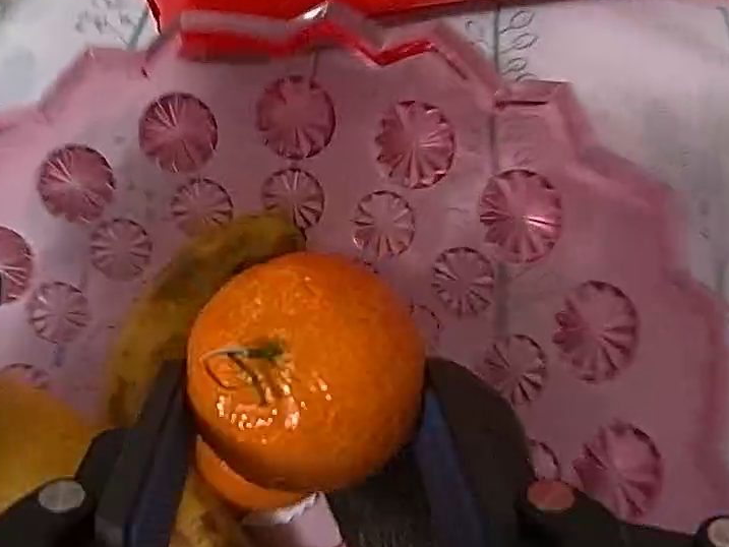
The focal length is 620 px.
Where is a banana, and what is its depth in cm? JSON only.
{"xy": [162, 315], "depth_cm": 19.7}
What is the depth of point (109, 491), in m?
0.08
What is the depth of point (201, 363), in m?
0.10
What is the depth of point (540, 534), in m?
0.07
